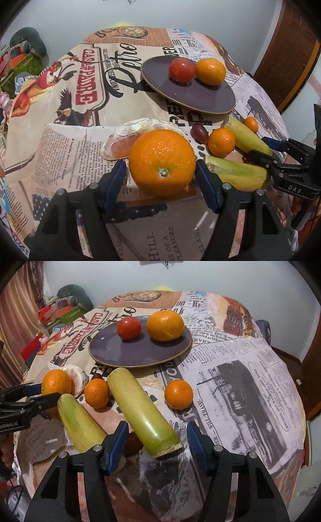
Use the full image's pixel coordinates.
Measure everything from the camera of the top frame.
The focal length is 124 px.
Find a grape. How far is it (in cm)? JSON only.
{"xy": [199, 131], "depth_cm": 16.0}
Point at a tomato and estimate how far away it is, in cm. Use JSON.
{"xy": [181, 70], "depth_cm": 19.3}
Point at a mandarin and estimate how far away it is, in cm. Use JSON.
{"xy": [211, 71], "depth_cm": 20.7}
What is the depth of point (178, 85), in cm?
21.5
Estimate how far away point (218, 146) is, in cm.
14.0
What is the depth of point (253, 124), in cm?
17.8
